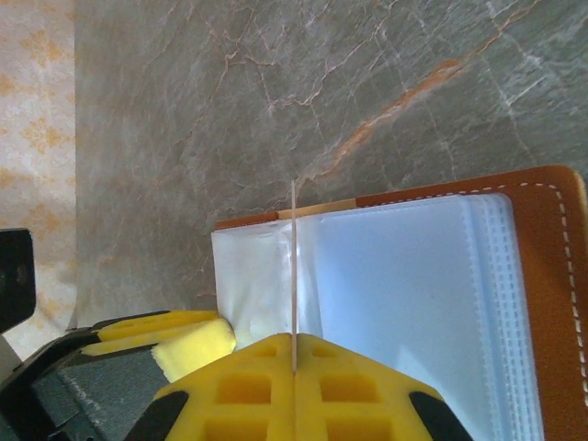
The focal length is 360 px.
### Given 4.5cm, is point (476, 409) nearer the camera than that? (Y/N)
N

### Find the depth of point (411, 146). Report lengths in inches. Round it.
4in

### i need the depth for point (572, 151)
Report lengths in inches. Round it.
3in

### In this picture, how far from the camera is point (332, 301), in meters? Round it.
0.12m

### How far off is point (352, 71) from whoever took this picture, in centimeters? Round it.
13cm

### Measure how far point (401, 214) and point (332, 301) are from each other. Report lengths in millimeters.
41mm

